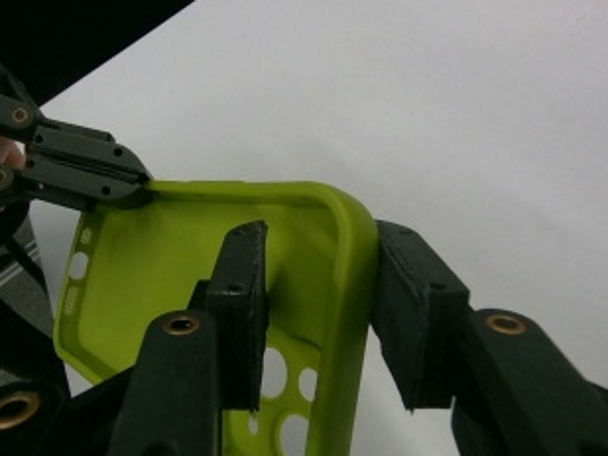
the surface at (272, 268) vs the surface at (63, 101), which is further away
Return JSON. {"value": "surface at (63, 101)"}
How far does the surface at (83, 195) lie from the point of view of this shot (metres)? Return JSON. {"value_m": 0.144}
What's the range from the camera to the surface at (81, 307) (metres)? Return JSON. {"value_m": 0.215}
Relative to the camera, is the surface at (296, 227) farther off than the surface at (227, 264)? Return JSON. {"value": true}
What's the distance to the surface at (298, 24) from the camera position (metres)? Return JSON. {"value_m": 0.397}
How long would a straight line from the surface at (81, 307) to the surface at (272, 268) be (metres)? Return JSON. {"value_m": 0.143}
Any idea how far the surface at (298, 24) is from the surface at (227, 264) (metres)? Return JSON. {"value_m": 0.370}
